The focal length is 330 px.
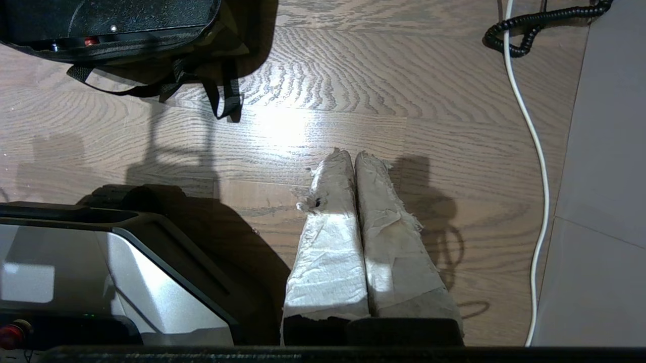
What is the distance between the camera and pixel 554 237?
567 millimetres

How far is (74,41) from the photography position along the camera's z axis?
0.400 m

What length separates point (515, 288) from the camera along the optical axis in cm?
59.5

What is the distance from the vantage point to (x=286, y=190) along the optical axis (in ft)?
1.895

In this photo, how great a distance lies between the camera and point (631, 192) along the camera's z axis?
0.428m

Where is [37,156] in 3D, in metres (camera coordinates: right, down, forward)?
(-0.512, -0.052, 0.581)

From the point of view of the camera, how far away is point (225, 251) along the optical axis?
0.600m

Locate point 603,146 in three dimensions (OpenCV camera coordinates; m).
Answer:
(0.413, -0.057, 0.474)

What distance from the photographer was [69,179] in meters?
0.587

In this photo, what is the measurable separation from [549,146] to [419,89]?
0.242 m

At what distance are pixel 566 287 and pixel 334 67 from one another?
0.527 metres

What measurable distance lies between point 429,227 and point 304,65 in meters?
0.356

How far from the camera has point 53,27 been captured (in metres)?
0.397

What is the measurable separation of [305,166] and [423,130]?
21.0 centimetres

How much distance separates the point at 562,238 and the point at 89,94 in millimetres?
846

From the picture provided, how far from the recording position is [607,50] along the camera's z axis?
1.570 feet

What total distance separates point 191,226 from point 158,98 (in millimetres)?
231

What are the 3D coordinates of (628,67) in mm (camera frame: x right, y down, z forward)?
(418, -162, 442)
